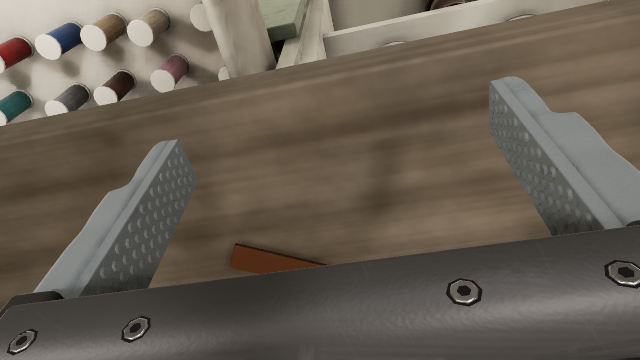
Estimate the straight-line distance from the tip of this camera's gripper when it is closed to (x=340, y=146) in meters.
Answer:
0.117

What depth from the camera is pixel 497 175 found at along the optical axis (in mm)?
277

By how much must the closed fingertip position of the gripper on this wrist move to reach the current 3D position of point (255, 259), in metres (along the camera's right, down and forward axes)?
(-0.054, 0.079, 0.174)

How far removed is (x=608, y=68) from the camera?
233mm

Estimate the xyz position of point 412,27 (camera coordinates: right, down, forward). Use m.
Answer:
(0.112, -0.185, 0.504)

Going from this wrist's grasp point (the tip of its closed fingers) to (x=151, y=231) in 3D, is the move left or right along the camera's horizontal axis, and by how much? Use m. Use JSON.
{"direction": "left", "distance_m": 0.056}

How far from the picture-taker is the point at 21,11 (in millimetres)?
418

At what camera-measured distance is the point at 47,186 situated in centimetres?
29.6

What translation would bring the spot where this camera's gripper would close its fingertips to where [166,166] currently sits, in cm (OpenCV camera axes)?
(-5.7, 1.2, -0.9)

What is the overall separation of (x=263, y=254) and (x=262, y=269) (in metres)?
0.017

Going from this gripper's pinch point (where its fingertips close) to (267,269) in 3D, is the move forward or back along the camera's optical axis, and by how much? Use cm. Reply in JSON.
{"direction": "forward", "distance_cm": 18.0}

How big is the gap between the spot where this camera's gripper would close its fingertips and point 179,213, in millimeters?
61

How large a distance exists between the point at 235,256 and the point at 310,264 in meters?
0.059

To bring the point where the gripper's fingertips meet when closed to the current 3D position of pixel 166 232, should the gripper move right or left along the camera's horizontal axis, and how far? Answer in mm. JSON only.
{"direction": "left", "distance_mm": 54}

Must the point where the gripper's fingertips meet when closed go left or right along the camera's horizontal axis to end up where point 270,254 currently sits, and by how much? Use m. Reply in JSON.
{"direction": "left", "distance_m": 0.042}

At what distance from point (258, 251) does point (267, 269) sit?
0.067ft

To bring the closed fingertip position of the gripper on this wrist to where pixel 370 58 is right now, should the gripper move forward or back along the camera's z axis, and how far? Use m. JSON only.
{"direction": "forward", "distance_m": 0.099}

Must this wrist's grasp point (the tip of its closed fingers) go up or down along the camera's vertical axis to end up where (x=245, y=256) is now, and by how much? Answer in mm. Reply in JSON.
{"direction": "down", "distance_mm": 76}

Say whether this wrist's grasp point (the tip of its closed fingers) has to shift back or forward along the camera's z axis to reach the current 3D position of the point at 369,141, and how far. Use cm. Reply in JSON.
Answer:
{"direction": "forward", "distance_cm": 11.4}

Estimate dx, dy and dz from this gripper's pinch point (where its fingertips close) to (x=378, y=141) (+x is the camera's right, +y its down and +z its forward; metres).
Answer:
(0.034, -0.008, 0.114)
